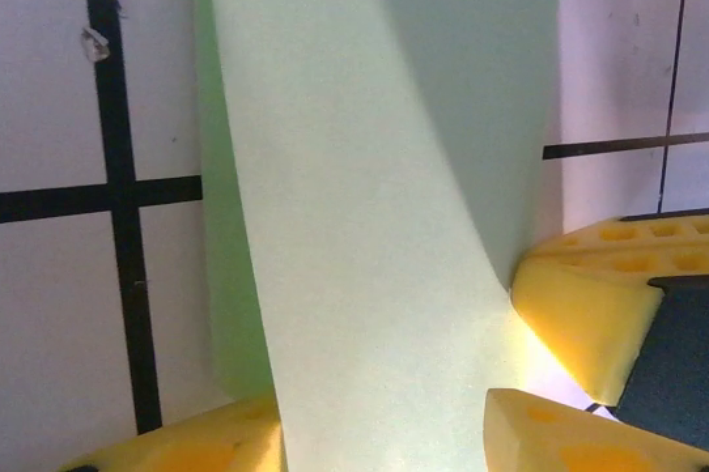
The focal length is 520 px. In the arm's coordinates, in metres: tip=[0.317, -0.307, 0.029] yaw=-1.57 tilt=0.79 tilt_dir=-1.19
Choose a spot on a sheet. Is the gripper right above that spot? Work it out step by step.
Sheet: at (376, 234)
Spot straight below the gripper: (329, 375)
Gap right in the picture ≈ 0.012 m
Gap up in the picture ≈ 0.029 m
Picture right, in the arm's axes = (cos(yaw), sin(yaw)) = (cos(-1.57), sin(-1.57)) = (0.001, -1.000)
Picture up, in the arm's axes = (-sin(yaw), cos(yaw)) = (1.000, 0.001)
Move = gap right · picture right + gap up · picture up = 0.012 · (0.001, -1.000) + 0.029 · (1.000, 0.001) = (0.029, -0.012) m
Goal = tip + move = (0.317, -0.307) + (0.029, -0.012) = (0.346, -0.319) m
Distance to move = √(0.029² + (-0.012)²) = 0.031 m
Lined up (within 0.02 m)? 0.031 ≥ 0.02, so no
